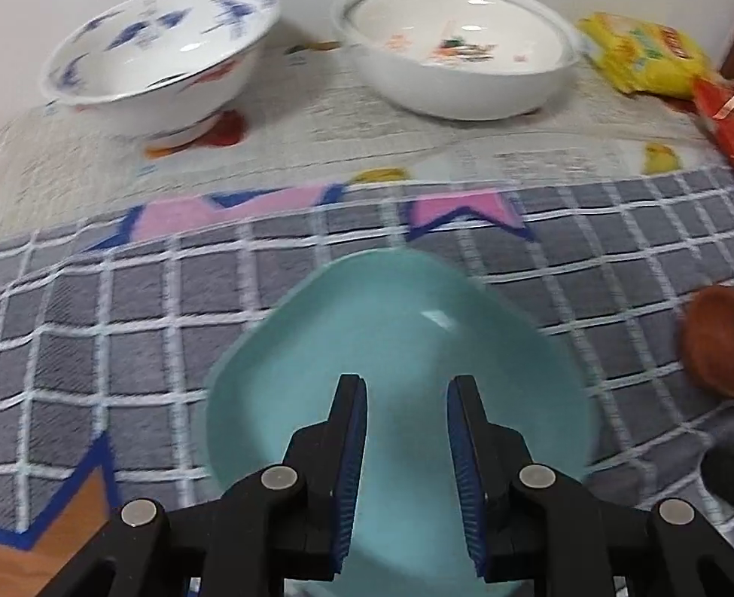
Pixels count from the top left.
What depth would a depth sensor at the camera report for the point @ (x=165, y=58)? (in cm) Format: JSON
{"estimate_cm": 33.6}
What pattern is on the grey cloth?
It has a grid of white lines.
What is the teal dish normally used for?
Holding or serving food
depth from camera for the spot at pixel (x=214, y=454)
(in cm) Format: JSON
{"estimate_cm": 16.5}
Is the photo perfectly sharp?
No, it looks somewhat soft and grainy.
